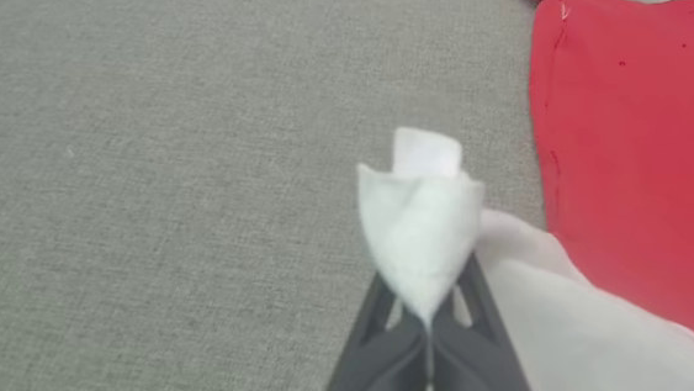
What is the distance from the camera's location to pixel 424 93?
309 mm

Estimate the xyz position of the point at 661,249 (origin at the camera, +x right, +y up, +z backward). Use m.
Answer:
(0.130, -0.023, -0.233)

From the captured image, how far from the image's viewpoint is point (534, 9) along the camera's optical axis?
0.387 m

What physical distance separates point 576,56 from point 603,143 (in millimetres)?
83

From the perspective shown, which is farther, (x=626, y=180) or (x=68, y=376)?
(x=626, y=180)

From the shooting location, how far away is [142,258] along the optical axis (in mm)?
242

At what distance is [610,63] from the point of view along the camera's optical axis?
33.3 cm

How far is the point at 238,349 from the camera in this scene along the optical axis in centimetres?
21.5

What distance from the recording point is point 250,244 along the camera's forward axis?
243 mm

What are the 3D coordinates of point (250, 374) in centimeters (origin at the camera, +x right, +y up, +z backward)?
(-3.2, -6.0, -20.9)

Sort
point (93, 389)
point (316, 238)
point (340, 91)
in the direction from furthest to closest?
point (340, 91) > point (316, 238) > point (93, 389)

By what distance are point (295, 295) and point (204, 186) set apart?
6.8 cm

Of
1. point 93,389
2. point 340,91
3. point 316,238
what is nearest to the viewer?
point 93,389

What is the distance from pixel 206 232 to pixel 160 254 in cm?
1.8

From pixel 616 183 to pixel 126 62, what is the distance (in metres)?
0.252

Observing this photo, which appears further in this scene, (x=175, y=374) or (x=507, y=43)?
(x=507, y=43)

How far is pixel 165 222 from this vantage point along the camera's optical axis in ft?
0.830

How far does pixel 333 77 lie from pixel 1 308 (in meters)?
0.176

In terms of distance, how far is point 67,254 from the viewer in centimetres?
24.5

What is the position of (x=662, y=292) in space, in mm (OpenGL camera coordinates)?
(124, -39, -221)

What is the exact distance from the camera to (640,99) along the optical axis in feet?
1.004

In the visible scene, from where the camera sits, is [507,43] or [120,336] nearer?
[120,336]

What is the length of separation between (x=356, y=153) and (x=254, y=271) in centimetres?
7.4
